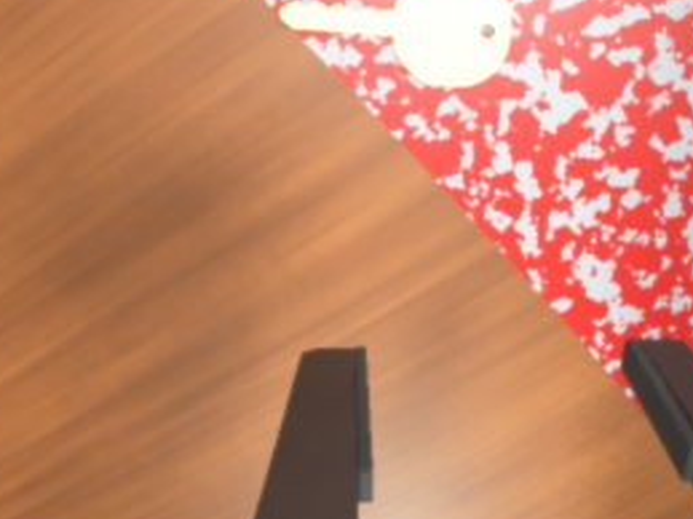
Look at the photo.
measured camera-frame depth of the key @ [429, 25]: 16.6 cm
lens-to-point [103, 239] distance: 18.6 cm
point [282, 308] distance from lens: 19.1 cm
